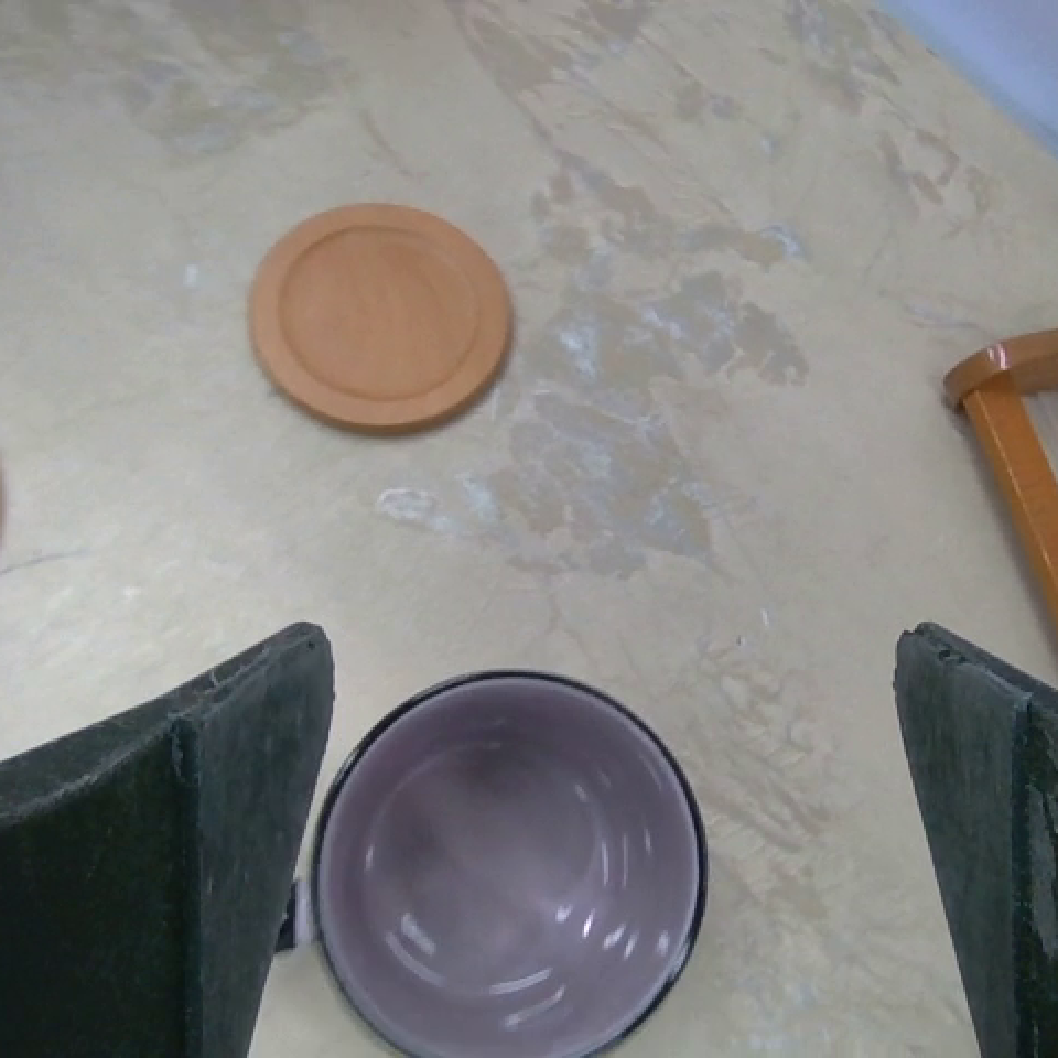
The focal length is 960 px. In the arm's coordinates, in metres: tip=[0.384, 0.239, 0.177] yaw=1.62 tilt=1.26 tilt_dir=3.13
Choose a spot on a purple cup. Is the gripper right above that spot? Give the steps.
Purple cup: at (512, 865)
Spot straight below the gripper: (524, 768)
Offset right in the picture ≈ 0.000 m
Offset up in the picture ≈ -0.027 m
Picture right, in the arm's axes = (cos(yaw), sin(yaw)) = (cos(1.62), sin(1.62)) = (-0.049, 0.999)
Picture up, in the arm's axes = (-sin(yaw), cos(yaw)) = (-0.999, -0.049)
Move = offset right · picture right + offset up · picture up = 0.000 · (-0.049, 0.999) + (-0.027) · (-0.999, -0.049) = (0.027, 0.001) m
New position = tip + move = (0.384, 0.239) + (0.027, 0.001) = (0.411, 0.240) m
Distance to move = √(0.027² + 0.001²) = 0.027 m
Lined up (within 0.02 m)? 0.027 ≥ 0.02, so no
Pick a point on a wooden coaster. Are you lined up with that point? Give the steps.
Wooden coaster: at (382, 296)
Spot straight below the gripper: (524, 768)
Offset right in the picture ≈ -0.056 m
Offset up in the picture ≈ 0.163 m
Picture right, in the arm's axes = (cos(yaw), sin(yaw)) = (cos(1.62), sin(1.62)) = (-0.049, 0.999)
Picture up, in the arm's axes = (-sin(yaw), cos(yaw)) = (-0.999, -0.049)
Move = offset right · picture right + offset up · picture up = -0.056 · (-0.049, 0.999) + 0.163 · (-0.999, -0.049) = (-0.160, -0.064) m
New position = tip + move = (0.384, 0.239) + (-0.160, -0.064) = (0.224, 0.175) m
Distance to move = √((-0.160)² + (-0.064)²) = 0.172 m
Lined up (within 0.02 m)? 0.172 ≥ 0.02, so no
